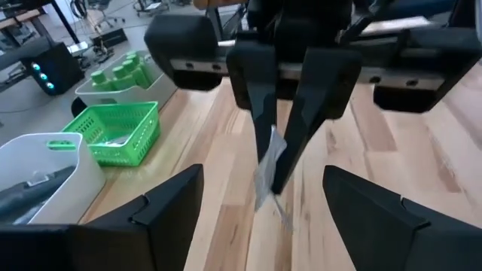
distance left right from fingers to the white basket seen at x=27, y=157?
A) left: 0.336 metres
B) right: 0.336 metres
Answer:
A
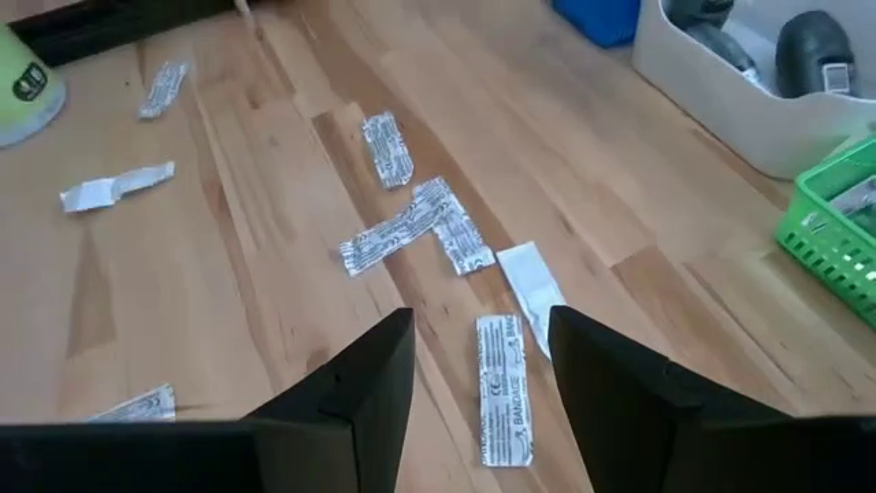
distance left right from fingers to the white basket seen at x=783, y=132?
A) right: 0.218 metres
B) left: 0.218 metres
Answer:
A
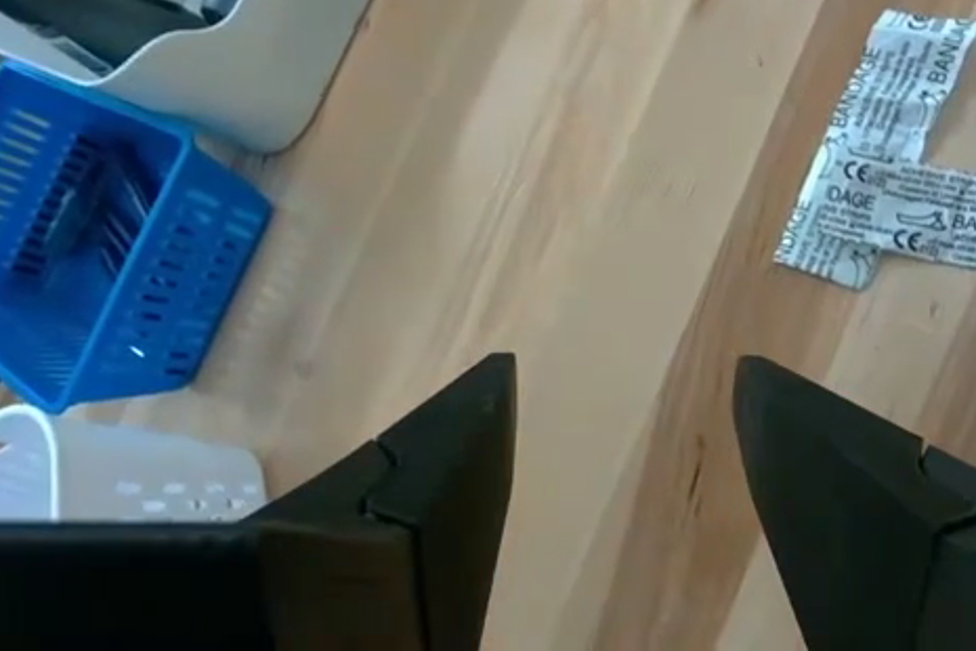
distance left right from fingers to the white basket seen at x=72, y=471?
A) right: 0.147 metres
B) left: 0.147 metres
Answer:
B
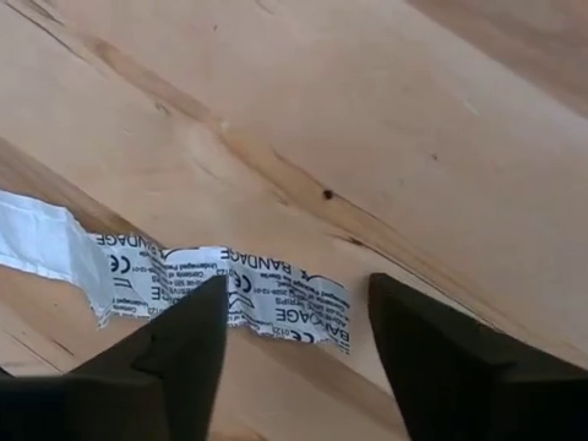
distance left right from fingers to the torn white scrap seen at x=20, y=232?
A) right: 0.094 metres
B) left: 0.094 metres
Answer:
B
